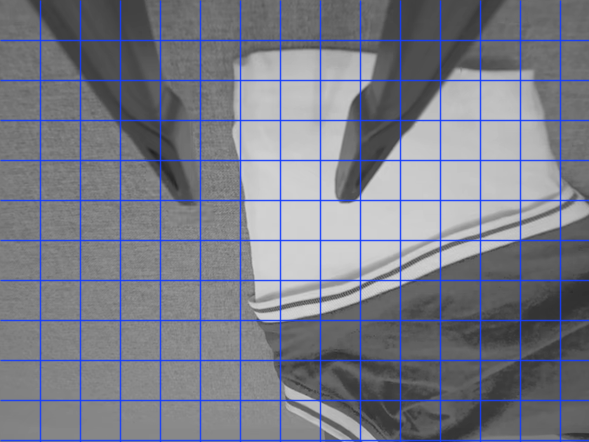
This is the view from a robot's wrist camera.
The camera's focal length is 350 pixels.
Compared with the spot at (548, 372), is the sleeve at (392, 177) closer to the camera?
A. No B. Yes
B
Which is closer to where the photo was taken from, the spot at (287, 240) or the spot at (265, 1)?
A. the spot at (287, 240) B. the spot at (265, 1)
B
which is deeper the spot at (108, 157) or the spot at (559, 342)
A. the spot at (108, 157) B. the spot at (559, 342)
B
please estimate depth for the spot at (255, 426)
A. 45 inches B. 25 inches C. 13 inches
C
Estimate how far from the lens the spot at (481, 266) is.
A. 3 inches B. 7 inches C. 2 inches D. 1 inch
B
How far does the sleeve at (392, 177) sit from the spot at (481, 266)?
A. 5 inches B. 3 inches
B
